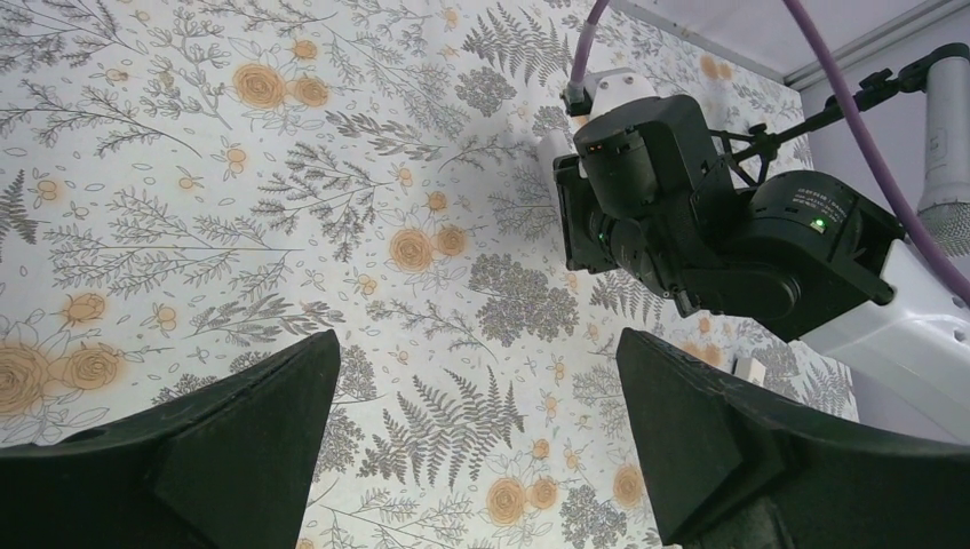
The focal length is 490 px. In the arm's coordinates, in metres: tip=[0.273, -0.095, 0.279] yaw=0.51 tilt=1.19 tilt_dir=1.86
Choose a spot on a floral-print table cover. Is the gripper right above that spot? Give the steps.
Floral-print table cover: pixel (271, 183)
Going straight down, the gripper lands at: (311, 383)
Offset right in the picture ≈ -0.047 m
Offset up in the picture ≈ 0.154 m
Picture right, in the arm's axes = (cos(yaw), sin(yaw)) = (cos(0.51), sin(0.51)) = (0.873, 0.488)
Picture up, in the arm's axes = (-sin(yaw), cos(yaw)) = (-0.488, 0.873)
Move = offset right · picture right + offset up · picture up = -0.047 · (0.873, 0.488) + 0.154 · (-0.488, 0.873) = (-0.116, 0.112) m
Goal = tip + move = (0.273, -0.095) + (-0.116, 0.112) = (0.157, 0.017) m
Distance to move = √((-0.116)² + 0.112²) = 0.161 m
Lined up (within 0.02 m)? 0.161 ≥ 0.02, so no
